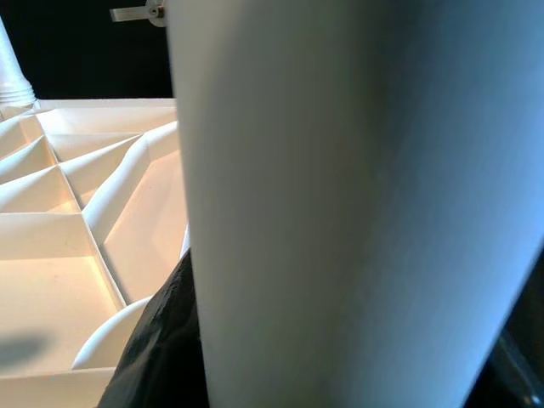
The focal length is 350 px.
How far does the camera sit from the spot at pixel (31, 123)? 41.6cm
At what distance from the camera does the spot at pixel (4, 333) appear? 16.2cm
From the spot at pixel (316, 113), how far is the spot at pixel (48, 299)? 19.8cm
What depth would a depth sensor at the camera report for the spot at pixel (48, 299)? 18.3cm
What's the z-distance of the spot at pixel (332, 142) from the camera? 4.6cm
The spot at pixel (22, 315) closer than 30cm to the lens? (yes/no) yes
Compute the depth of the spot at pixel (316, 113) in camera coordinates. 4.5cm
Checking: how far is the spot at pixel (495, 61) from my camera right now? 4.1cm
